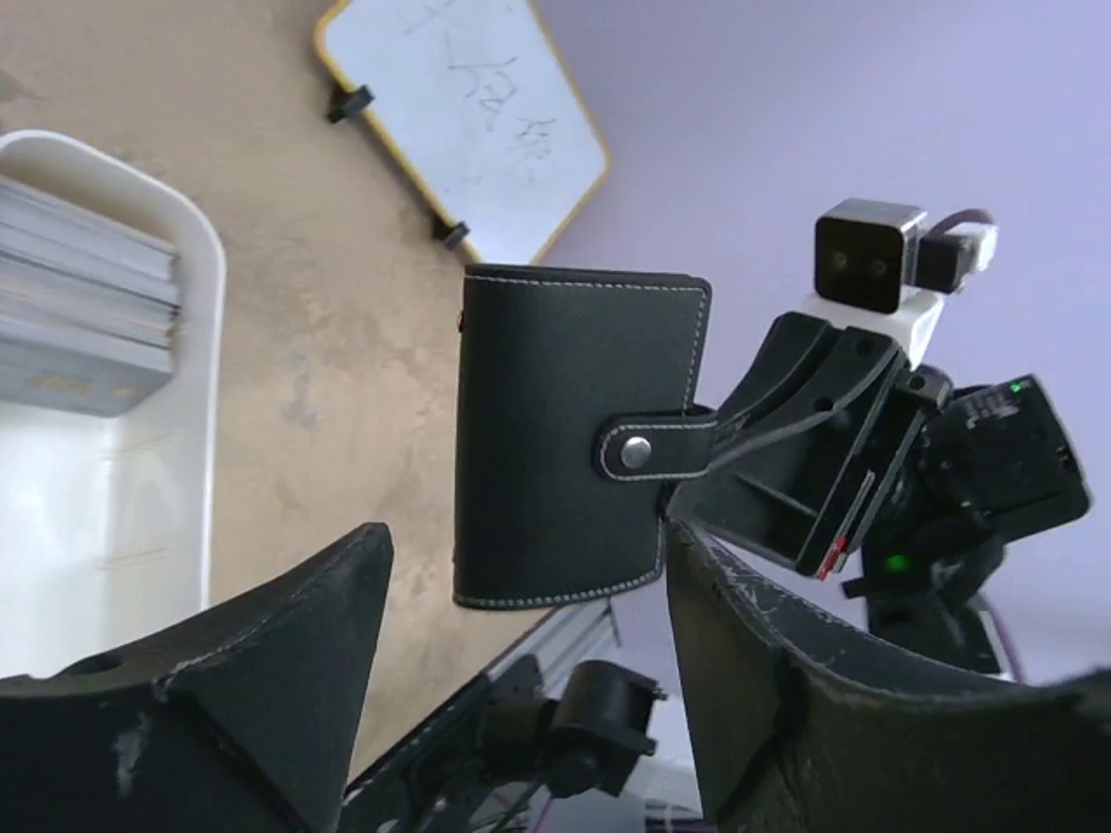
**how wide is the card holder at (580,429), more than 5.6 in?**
no

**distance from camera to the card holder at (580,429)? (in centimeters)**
approx. 19.8 cm

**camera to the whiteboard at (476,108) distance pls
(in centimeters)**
approx. 63.5 cm

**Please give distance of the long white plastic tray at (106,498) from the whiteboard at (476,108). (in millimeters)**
approx. 471 mm

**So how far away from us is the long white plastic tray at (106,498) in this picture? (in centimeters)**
approx. 34.2 cm

